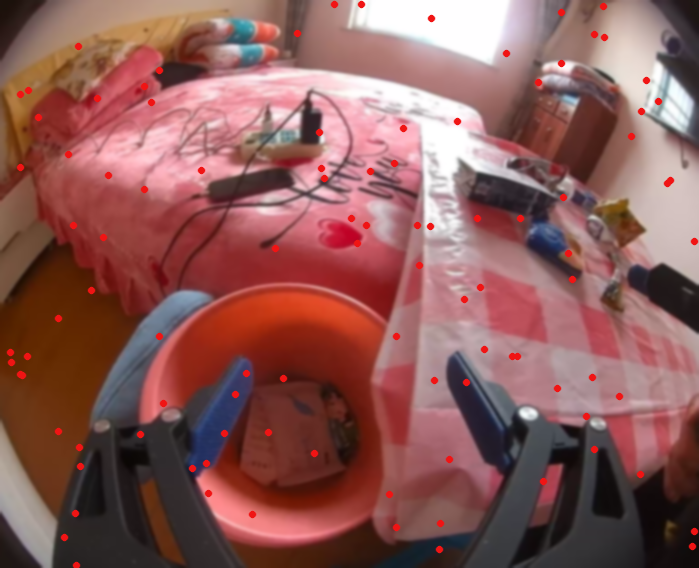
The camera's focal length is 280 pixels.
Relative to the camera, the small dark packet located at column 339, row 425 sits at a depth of 0.334 metres.
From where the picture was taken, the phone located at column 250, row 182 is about 0.399 metres away.
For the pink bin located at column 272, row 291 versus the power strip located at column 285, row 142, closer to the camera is the pink bin.
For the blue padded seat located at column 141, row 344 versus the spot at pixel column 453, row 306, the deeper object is the blue padded seat located at column 141, row 344.
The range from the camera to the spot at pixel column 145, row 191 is 0.367 metres.
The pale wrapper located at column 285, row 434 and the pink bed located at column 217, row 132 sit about 0.671 metres from each other.
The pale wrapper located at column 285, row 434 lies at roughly 0.311 metres from the camera.
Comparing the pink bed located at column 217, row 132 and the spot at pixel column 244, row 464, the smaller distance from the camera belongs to the spot at pixel column 244, row 464.
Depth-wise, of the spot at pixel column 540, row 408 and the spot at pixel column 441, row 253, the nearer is the spot at pixel column 540, row 408.
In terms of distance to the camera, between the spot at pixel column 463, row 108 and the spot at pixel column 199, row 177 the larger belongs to the spot at pixel column 463, row 108.
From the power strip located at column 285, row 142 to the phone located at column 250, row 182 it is 0.139 metres.
